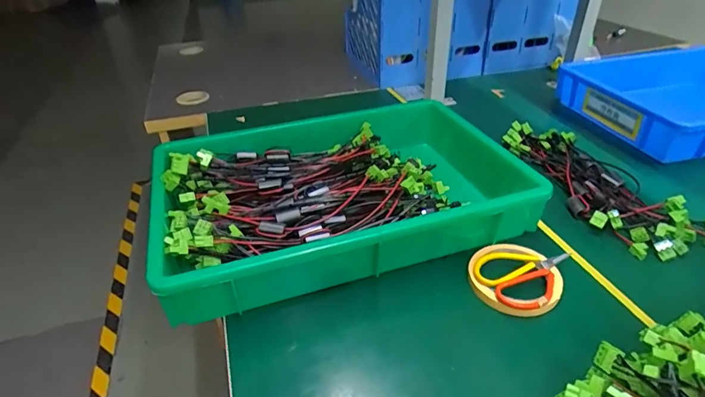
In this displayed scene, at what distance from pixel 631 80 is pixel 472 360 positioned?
85.6 cm

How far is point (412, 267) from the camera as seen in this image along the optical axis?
1.629 feet

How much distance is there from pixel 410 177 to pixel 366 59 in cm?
64.1

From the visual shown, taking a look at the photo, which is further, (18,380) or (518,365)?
(18,380)

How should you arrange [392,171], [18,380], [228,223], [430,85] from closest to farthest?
[228,223], [392,171], [430,85], [18,380]

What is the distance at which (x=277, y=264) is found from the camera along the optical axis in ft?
1.340

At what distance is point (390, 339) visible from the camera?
421 millimetres

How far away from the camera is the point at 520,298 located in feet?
1.457

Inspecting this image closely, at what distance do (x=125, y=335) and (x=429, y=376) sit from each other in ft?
4.965

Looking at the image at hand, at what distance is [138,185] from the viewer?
2.505 m

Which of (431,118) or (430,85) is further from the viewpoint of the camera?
(430,85)

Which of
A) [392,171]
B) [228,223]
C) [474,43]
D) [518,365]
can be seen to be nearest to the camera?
[518,365]

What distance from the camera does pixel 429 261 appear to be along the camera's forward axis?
504mm

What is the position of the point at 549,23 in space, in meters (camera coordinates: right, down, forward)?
(0.467, -0.414, 1.026)

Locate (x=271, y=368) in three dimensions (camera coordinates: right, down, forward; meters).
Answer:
(-0.076, 0.158, 0.405)

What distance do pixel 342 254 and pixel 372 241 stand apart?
0.107 ft

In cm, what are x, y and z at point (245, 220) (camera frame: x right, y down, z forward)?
(-12.4, 2.6, 50.2)

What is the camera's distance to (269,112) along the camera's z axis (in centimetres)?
98.2

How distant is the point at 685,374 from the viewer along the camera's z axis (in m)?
0.285

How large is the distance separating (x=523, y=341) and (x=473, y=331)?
0.047 metres

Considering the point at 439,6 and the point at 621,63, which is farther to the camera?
the point at 621,63

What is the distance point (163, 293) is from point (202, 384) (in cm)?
122.7

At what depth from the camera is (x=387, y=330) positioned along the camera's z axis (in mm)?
428
